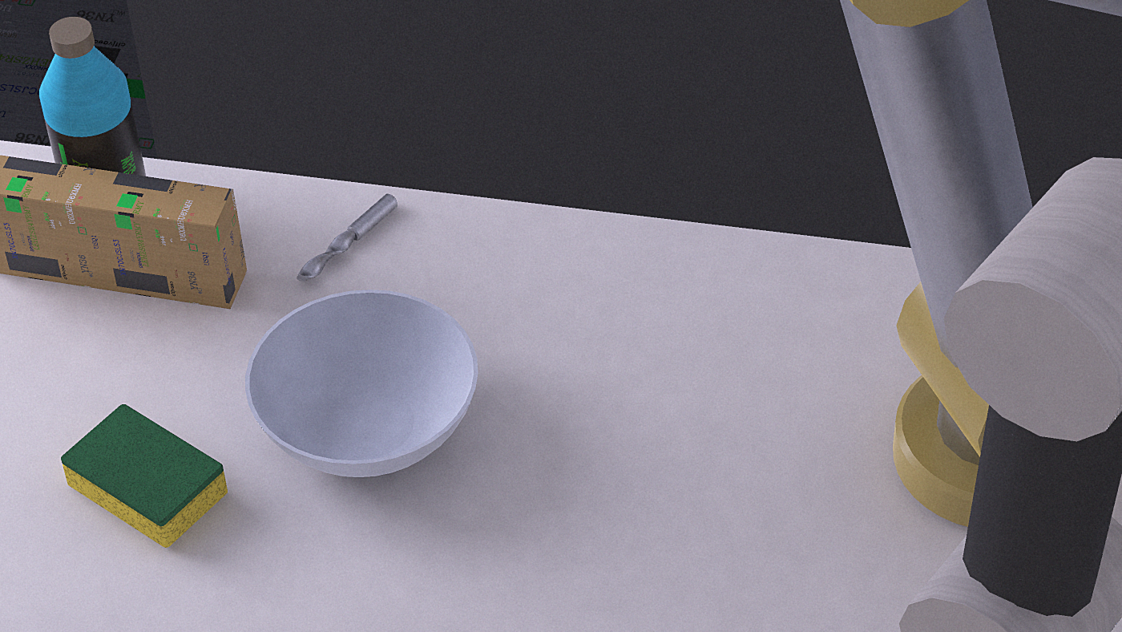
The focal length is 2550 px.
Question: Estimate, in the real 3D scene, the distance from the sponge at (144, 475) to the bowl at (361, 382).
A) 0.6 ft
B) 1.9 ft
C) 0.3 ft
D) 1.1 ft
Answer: A

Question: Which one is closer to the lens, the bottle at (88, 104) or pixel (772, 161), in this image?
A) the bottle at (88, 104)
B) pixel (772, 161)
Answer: A

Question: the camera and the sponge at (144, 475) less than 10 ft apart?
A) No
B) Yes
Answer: B

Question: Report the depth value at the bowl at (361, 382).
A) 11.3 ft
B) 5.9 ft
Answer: B

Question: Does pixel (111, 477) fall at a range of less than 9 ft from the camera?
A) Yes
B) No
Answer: A

